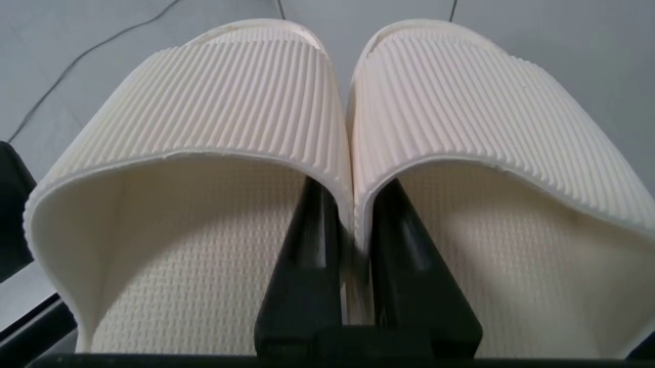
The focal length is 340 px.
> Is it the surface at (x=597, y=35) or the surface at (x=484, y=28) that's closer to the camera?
the surface at (x=597, y=35)
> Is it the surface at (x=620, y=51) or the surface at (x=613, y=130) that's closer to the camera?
the surface at (x=620, y=51)
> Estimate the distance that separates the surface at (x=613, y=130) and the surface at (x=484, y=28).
roughly 12.4 cm
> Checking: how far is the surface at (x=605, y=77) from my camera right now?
roughly 22.7 cm
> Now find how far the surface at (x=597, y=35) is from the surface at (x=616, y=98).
roughly 4.7 cm
